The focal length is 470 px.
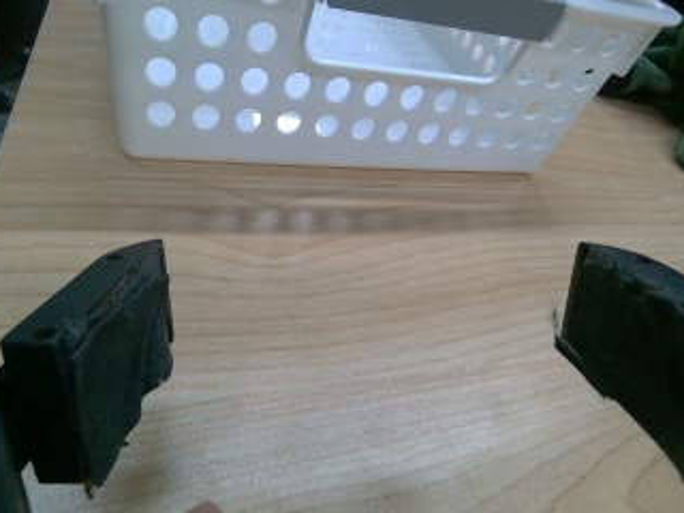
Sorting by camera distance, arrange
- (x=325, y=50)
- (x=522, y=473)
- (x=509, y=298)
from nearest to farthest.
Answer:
(x=522, y=473)
(x=509, y=298)
(x=325, y=50)

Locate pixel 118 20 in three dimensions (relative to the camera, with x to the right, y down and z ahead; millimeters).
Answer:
(-64, -68, 129)

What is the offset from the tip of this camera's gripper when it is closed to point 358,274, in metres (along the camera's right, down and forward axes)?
(0.001, -0.001, 0.045)

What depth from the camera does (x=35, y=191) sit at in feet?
0.472

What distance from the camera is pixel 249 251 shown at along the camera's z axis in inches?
5.99

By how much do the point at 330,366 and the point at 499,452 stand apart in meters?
0.052

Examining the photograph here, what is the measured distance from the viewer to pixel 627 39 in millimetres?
178

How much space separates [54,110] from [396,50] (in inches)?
7.88

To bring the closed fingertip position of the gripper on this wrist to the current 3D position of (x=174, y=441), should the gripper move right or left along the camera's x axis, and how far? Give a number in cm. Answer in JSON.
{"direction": "left", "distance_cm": 4.4}

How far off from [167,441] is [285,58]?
11.8 cm

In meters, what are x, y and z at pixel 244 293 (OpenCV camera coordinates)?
(-0.030, 0.011, 0.141)

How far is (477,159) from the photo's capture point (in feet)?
0.702

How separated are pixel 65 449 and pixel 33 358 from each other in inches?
0.56

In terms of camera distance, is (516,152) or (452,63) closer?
(516,152)

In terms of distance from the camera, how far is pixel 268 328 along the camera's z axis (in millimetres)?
135

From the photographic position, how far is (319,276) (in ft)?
0.503

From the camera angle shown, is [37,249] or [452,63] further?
[452,63]

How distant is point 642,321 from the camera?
0.078 meters

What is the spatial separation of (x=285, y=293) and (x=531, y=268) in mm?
103

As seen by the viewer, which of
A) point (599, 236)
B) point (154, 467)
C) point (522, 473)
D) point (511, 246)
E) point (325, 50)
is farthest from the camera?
point (325, 50)

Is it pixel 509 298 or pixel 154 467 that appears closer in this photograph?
pixel 154 467

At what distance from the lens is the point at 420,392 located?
0.442 feet

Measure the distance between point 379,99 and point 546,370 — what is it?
11.0cm

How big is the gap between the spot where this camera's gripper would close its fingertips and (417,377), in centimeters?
4.1

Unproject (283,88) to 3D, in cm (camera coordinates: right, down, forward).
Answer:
(-2.0, -5.8, 15.9)

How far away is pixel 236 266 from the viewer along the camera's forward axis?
0.147 metres

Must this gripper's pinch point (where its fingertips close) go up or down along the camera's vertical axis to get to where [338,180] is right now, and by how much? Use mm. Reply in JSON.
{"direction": "up", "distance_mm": 39}
